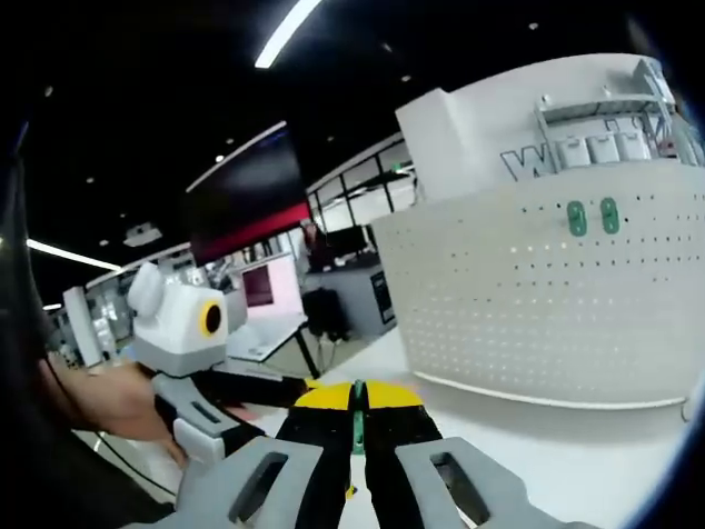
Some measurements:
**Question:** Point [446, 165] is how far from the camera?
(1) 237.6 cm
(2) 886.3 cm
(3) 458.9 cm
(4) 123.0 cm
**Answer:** 1

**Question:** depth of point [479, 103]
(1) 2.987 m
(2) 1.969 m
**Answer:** 2

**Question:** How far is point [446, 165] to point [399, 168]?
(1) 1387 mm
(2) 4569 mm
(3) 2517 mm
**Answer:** 1

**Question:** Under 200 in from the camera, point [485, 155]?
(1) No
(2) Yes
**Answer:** 2

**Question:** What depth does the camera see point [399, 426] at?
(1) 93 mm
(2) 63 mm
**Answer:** 2

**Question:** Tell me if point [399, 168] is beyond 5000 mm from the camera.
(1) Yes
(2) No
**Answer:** 2

